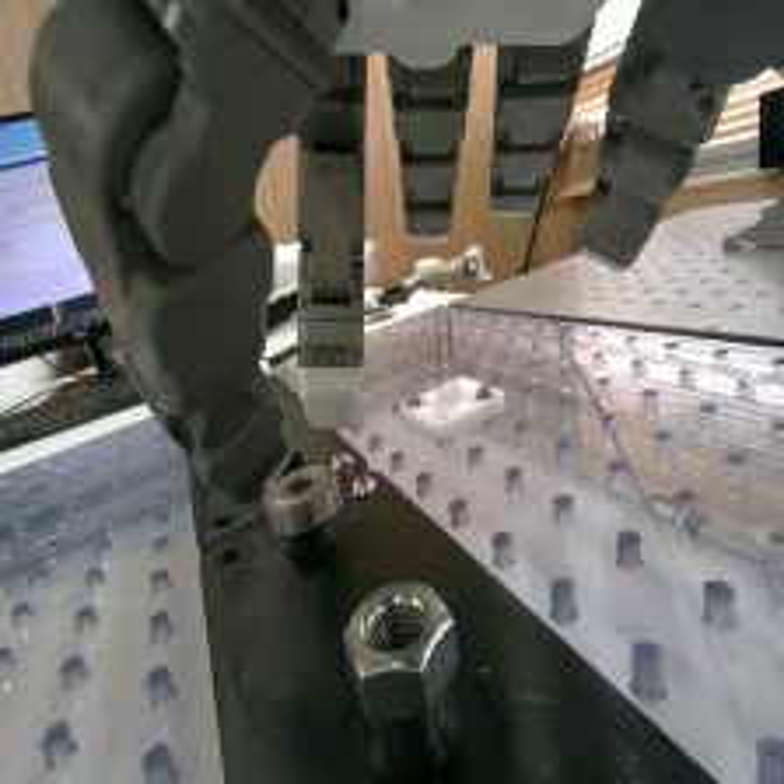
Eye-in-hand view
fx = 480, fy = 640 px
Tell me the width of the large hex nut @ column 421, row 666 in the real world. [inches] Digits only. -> 0.7
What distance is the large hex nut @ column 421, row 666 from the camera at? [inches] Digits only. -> 3.1
